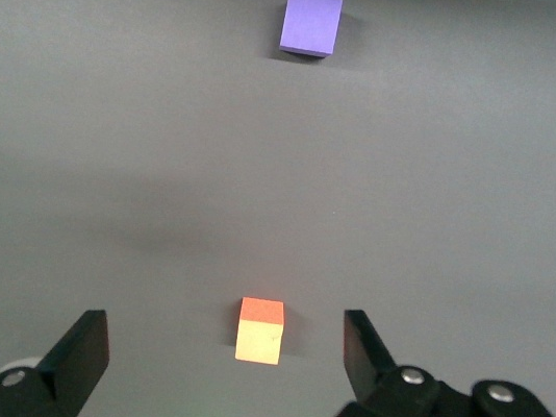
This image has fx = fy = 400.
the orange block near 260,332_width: 61mm
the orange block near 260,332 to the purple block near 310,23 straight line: 399mm
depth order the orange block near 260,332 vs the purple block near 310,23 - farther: the orange block
